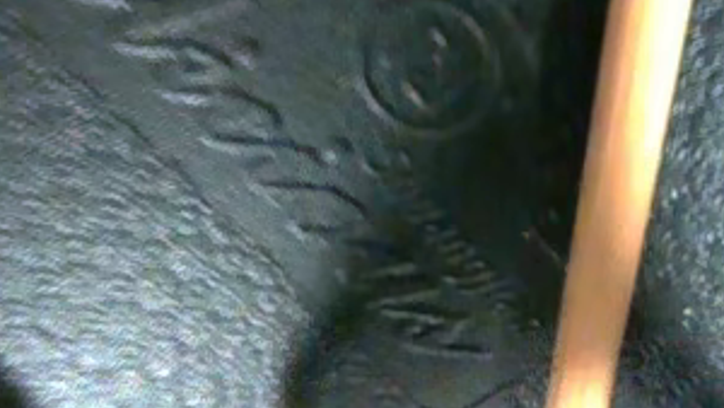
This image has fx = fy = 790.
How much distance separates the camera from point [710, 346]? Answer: 8.6 cm
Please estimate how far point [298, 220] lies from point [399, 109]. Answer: 1.8 cm
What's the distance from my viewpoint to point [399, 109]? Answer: 8.3 cm
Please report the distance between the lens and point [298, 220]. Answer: 9.1 cm
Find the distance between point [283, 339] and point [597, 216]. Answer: 4.1 cm
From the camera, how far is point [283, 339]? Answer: 9.8 cm
